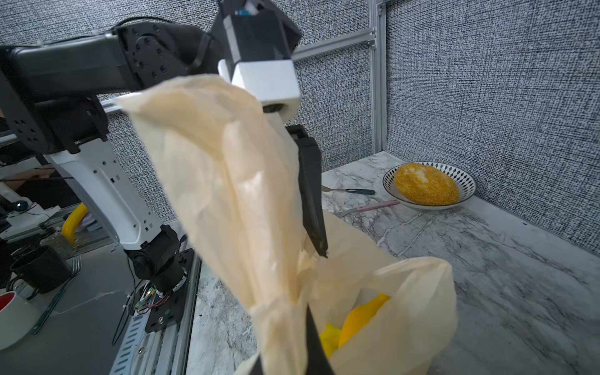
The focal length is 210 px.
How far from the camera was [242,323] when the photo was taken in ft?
1.34

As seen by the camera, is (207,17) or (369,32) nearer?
(207,17)

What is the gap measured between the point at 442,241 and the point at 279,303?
518 mm

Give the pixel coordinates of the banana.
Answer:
(361,317)

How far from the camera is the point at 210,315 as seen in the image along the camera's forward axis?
44.1 cm

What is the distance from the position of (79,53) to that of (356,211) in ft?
1.97

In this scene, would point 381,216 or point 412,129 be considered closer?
point 381,216

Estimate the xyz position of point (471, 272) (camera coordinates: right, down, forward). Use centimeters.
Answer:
(33.2, 15.5, 38.9)

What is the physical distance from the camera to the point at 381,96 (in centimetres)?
79.6

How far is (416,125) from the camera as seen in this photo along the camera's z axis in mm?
701

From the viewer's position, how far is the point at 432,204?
506 millimetres

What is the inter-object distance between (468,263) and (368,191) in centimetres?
29.7

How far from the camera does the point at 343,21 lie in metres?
0.67

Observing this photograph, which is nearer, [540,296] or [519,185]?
[540,296]

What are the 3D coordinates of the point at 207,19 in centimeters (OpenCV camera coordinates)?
(-24.6, -43.8, 60.3)

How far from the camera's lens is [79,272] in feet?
2.13

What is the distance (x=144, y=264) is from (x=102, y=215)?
11.6cm

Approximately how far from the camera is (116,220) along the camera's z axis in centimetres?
38.2
